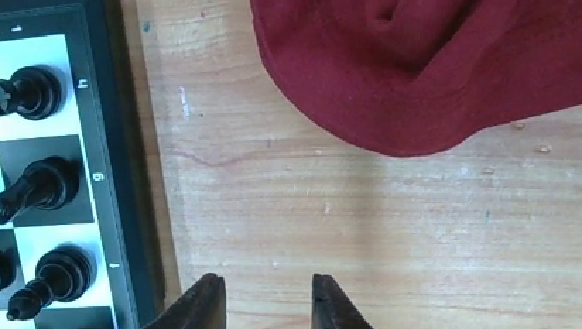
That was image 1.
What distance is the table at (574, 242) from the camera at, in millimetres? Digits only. 209
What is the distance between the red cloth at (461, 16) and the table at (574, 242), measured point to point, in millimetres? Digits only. 97
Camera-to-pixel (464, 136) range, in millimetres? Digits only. 196
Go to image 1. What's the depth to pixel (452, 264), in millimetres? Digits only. 217
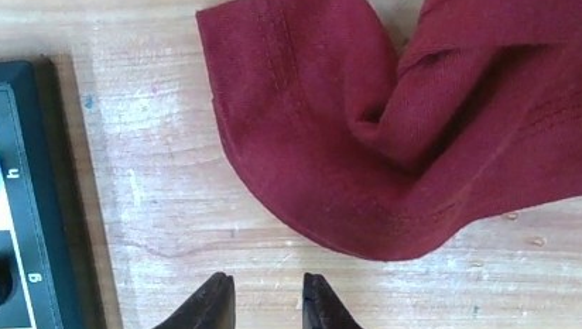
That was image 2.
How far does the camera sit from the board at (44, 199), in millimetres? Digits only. 173
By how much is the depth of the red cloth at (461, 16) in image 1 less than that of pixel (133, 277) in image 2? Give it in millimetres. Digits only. 30
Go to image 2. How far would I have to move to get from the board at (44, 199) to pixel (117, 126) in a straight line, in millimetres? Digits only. 30
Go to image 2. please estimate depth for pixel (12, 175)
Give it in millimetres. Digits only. 171
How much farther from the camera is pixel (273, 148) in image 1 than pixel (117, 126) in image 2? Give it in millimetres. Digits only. 33
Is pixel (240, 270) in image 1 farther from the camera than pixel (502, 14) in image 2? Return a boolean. True
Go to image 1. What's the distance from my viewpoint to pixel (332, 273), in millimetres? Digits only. 223
